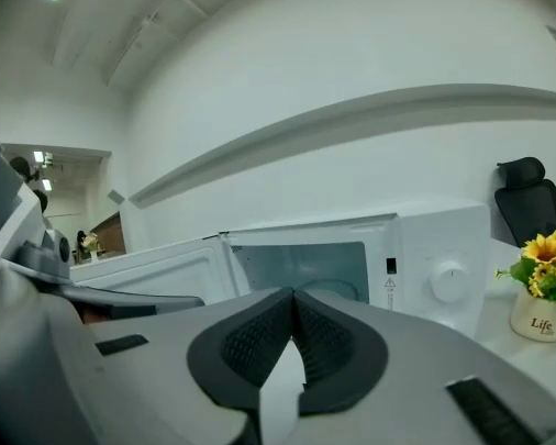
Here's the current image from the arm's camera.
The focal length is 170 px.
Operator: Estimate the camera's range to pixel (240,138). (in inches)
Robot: 36.2 inches.
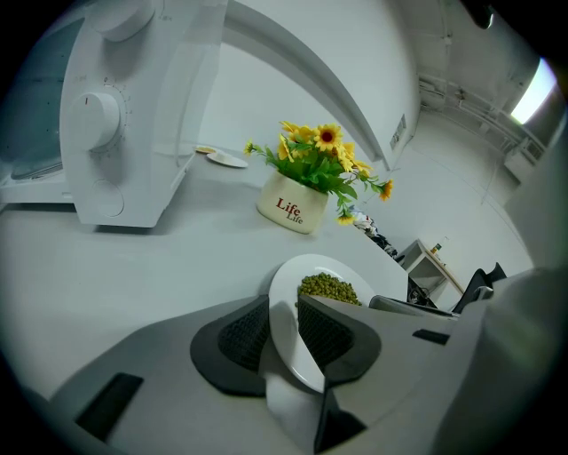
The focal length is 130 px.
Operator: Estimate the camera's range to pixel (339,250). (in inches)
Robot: 9.6 inches.
